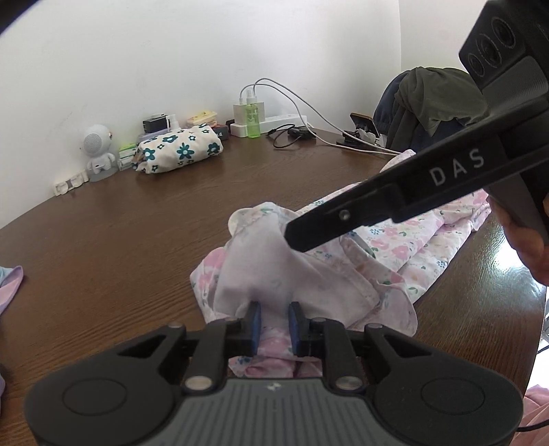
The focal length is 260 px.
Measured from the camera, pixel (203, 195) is 0.348 m away.
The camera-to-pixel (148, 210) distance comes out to 0.328 m.
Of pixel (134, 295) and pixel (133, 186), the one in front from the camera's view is pixel (134, 295).
